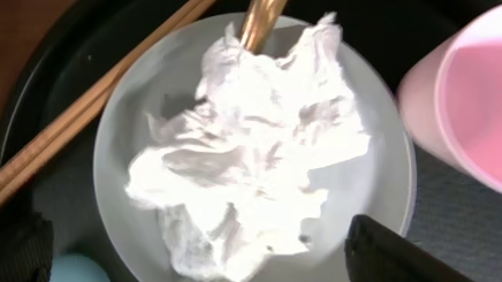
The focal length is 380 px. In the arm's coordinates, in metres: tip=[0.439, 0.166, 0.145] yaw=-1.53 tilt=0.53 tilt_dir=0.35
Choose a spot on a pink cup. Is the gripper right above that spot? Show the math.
Pink cup: pixel (483, 96)
Where the gripper would land: (230, 180)
Error right in the image ≈ 0.142 m
Error up in the image ≈ 0.045 m
Image right, in the arm's axes = (cos(yaw), sin(yaw)) = (cos(-1.53), sin(-1.53)) = (0.041, -0.999)
Image up, in the arm's axes = (-sin(yaw), cos(yaw)) = (0.999, 0.041)
Move = error right × image right + error up × image up = 0.142 × (0.041, -0.999) + 0.045 × (0.999, 0.041) = (0.051, -0.140) m
New position = tip + move = (0.439, 0.166) + (0.051, -0.140) = (0.490, 0.026) m
Distance to move = √(0.051² + (-0.140)²) = 0.149 m
Lined up (within 0.02 m)? 0.149 ≥ 0.02, so no
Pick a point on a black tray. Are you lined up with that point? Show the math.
Black tray: pixel (403, 0)
Where the gripper would land: (230, 180)
Error right in the image ≈ 0.100 m
Error up in the image ≈ 0.104 m
Image right, in the arm's axes = (cos(yaw), sin(yaw)) = (cos(-1.53), sin(-1.53)) = (0.041, -0.999)
Image up, in the arm's axes = (-sin(yaw), cos(yaw)) = (0.999, 0.041)
Move = error right × image right + error up × image up = 0.100 × (0.041, -0.999) + 0.104 × (0.999, 0.041) = (0.108, -0.096) m
New position = tip + move = (0.439, 0.166) + (0.108, -0.096) = (0.547, 0.070) m
Distance to move = √(0.108² + (-0.096)²) = 0.144 m
Lined up (within 0.02 m)? 0.144 ≥ 0.02, so no
